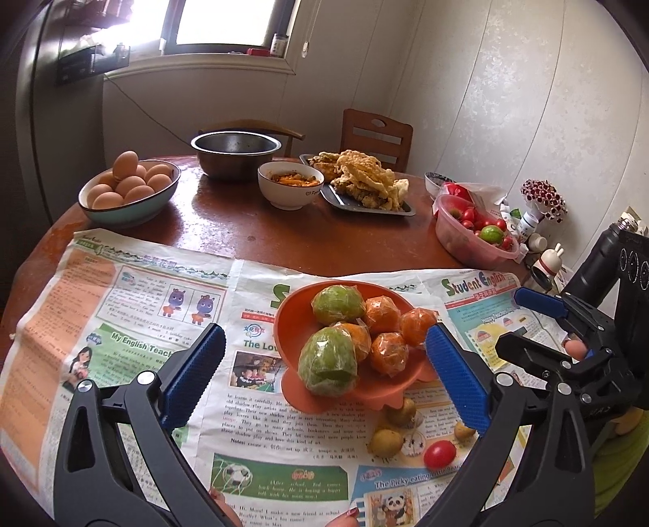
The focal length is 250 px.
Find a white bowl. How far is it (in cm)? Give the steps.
Pixel: (282, 196)
Opposite edges: (259, 186), (322, 186)
Size in the image = 322 - 259 = 63 px
Actual size ≈ 10.2 cm
Distance from the camera = focal length × actual size / size in the image = 250 × 10.2 / 63 = 40.5 cm
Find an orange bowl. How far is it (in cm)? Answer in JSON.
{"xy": [296, 322], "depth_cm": 23.4}
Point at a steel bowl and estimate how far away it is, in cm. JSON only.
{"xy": [228, 156], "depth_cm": 38.8}
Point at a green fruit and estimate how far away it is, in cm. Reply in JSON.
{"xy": [492, 235], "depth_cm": 39.1}
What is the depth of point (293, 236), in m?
0.37
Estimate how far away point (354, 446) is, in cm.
16.4
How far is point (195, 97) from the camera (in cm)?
83.2
